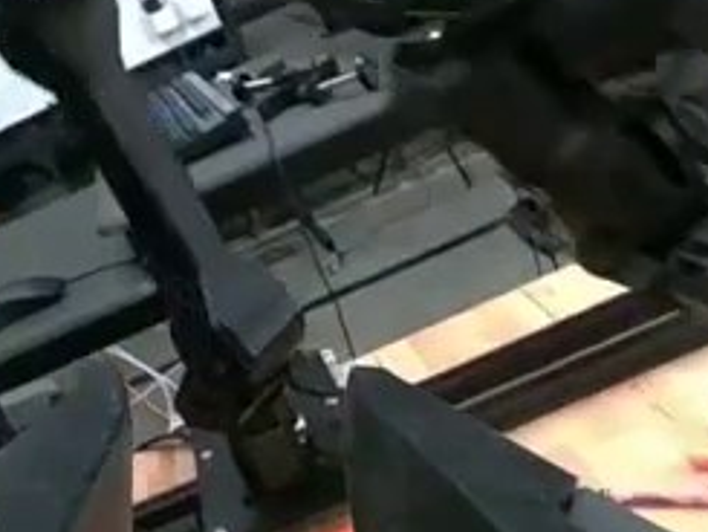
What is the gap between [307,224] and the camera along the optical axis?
353.7 centimetres

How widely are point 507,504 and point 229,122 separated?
3.408 ft

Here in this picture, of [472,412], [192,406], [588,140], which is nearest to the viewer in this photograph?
[588,140]

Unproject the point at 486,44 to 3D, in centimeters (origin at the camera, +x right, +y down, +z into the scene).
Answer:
(5.5, -9.5, 41.9)

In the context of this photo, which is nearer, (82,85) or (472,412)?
(82,85)

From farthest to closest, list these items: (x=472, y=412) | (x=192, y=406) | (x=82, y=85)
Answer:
(x=472, y=412) → (x=192, y=406) → (x=82, y=85)

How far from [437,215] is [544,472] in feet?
10.669

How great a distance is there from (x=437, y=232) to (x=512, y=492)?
3.124 m

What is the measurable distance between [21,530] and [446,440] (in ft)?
0.129

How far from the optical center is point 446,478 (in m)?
0.080

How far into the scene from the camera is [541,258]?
8.733ft

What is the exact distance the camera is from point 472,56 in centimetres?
42.2

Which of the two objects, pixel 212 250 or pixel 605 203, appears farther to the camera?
pixel 212 250

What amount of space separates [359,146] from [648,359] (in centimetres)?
43.6

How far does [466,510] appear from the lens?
0.076 metres

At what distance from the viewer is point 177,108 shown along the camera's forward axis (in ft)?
3.976

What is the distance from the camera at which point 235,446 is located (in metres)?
0.650

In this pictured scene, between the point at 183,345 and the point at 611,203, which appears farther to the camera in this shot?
the point at 183,345

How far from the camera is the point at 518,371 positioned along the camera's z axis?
71.3cm

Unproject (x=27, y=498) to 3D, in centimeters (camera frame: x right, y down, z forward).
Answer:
(-2.4, 1.8, 6.7)

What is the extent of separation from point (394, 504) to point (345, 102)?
0.993m

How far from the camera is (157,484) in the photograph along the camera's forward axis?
29.65 inches

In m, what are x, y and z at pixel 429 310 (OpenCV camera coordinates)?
(0.194, 0.123, 2.712)
